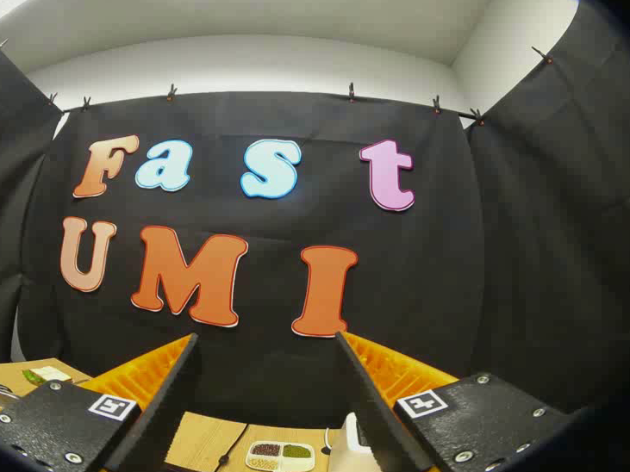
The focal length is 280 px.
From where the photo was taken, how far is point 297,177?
2.339 feet

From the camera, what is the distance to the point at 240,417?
2.003ft

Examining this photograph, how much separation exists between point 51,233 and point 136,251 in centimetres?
40.2

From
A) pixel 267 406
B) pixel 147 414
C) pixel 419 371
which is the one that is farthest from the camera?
pixel 267 406

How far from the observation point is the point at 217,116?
0.741m

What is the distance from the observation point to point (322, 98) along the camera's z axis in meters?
0.769

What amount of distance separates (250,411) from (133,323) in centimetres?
43.2

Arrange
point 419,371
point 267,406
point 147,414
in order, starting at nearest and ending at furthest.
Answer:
point 147,414 → point 419,371 → point 267,406

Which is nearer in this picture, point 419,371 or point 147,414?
point 147,414

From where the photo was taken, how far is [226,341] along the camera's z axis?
2.100 feet

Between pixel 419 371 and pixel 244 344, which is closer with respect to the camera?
pixel 419 371

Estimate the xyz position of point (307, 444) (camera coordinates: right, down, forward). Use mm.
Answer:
(19, 610, 541)

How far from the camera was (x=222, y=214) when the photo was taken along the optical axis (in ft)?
2.246

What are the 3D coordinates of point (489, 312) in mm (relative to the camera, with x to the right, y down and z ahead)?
(533, 248, 701)

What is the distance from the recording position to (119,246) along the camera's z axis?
66.6 cm

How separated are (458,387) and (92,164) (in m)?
1.051

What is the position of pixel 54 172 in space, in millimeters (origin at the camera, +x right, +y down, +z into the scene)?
(-920, -272, 676)

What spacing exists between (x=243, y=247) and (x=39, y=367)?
0.861m

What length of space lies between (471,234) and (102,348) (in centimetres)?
116.9

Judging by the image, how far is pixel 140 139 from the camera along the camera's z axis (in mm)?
725

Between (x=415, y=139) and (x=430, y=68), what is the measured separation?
1.121 m

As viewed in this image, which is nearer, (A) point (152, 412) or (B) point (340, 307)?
(A) point (152, 412)

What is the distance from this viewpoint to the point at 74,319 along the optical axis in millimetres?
616
